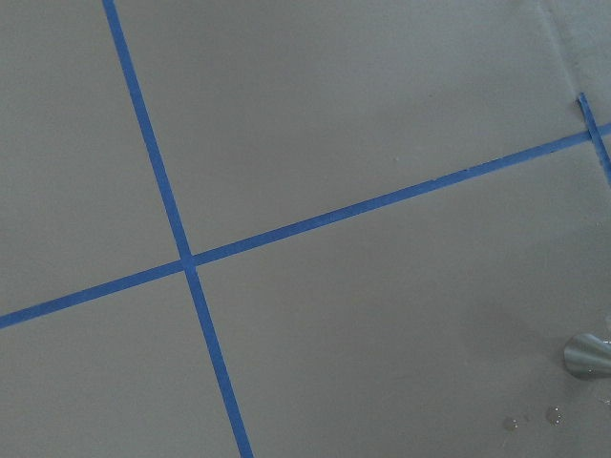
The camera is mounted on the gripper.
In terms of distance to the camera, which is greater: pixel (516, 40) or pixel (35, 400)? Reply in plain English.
Farther: pixel (516, 40)
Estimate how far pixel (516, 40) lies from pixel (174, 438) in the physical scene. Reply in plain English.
479 mm
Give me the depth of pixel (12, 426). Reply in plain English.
I'd estimate 360 mm.
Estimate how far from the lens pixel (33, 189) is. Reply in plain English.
Somewhere near 379 mm.
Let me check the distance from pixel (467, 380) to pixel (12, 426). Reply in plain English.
Roughly 385 mm.
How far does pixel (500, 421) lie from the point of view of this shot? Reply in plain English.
Estimated at 391 mm.
